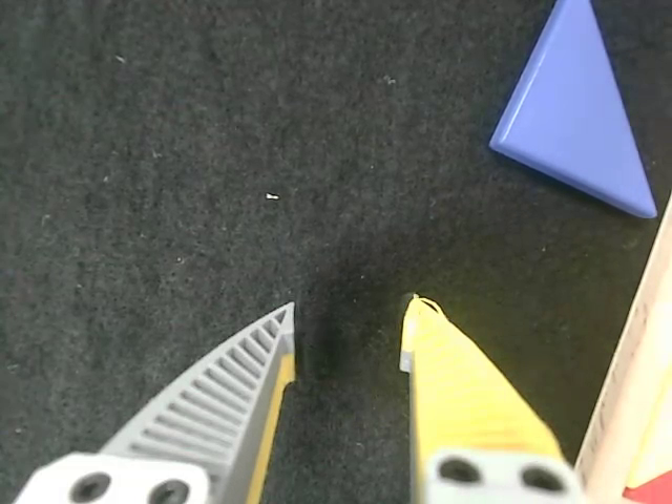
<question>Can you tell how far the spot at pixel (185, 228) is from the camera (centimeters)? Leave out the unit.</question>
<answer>13.4</answer>
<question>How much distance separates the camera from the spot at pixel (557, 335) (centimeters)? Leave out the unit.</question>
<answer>13.7</answer>
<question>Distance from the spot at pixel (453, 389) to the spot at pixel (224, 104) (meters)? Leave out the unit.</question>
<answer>0.093</answer>
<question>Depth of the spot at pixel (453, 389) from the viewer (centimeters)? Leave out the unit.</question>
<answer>9.9</answer>
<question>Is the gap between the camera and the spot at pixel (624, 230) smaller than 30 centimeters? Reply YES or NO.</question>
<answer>YES.</answer>
